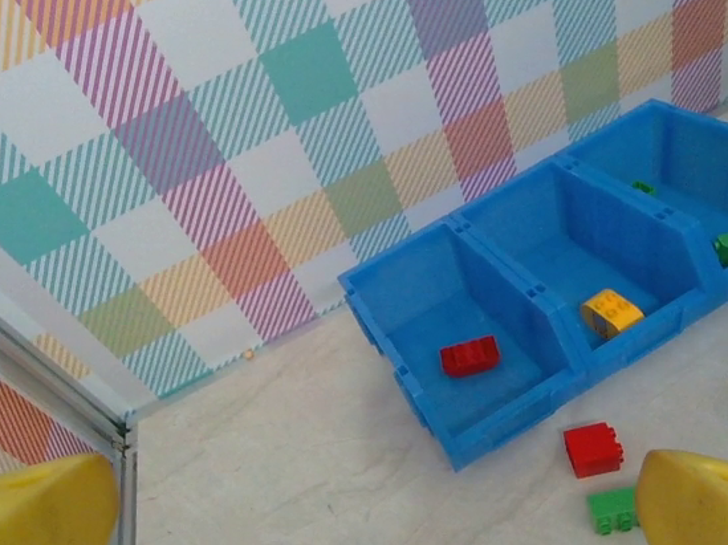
Does the point at (186, 17) sit beyond the 390 millimeters mark from the camera?
yes
What is the distance between the camera and the point at (238, 154) (millimeters)?
608 millimeters
So is the point at (676, 173) further from the camera than 500 millimeters, would you say?
yes
For this image, is the camera closer to the point at (267, 363) or not, when compared with the point at (300, 519)?
no
Let me check the distance from the point at (186, 17) to the point at (300, 519). I need it in millimeters.
517 millimeters
Guess how far the point at (232, 186) is from the lens. I need it in millimeters.
627 millimeters
Any idea how far the point at (676, 173) is from the point at (296, 82) (millimeters)?
484 millimeters
I want to know how far the point at (296, 82) is from the camera. I need it in millimeters.
587 millimeters
